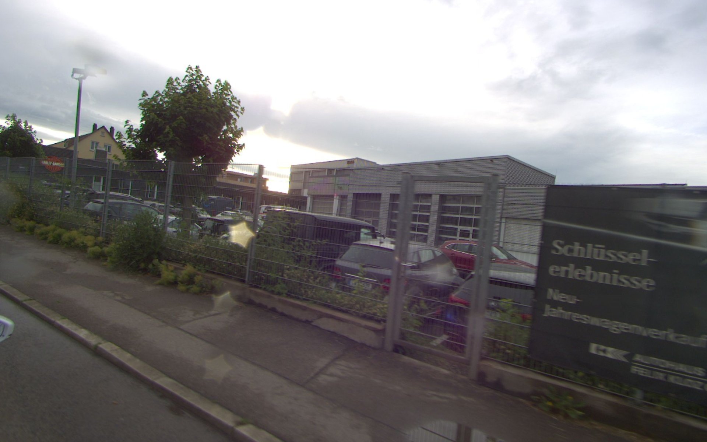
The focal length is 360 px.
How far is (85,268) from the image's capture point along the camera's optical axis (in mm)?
6908

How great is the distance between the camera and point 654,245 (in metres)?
3.17

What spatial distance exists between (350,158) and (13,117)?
136ft

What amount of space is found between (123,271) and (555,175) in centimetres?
2722

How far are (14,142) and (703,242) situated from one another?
2918 cm

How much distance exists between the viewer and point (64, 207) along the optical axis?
9.88m

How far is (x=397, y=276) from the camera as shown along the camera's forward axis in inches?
176

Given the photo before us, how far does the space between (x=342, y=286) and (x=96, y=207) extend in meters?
6.88

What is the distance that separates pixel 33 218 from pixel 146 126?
4535mm

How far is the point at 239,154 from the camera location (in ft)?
35.9

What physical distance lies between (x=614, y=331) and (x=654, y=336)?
0.27 metres

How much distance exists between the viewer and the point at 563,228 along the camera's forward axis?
354 cm

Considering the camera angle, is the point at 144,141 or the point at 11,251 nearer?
the point at 11,251

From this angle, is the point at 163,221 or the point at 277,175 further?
the point at 163,221

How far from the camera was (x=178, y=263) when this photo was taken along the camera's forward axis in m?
7.05

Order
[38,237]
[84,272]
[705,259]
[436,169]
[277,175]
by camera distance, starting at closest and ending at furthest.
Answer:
[705,259] → [277,175] → [84,272] → [38,237] → [436,169]

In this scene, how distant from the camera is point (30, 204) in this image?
36.2 ft

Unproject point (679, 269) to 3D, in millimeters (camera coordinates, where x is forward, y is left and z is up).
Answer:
(3068, -2736, -314)

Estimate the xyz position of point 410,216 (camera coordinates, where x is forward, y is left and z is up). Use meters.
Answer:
(4.41, -0.67, 0.17)

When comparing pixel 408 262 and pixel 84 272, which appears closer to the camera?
pixel 408 262

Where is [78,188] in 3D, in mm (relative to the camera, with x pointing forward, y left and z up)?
(9484, 7227, 1056)

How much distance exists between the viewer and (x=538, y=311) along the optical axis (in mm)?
3626

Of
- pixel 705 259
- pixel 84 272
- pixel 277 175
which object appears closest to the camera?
pixel 705 259
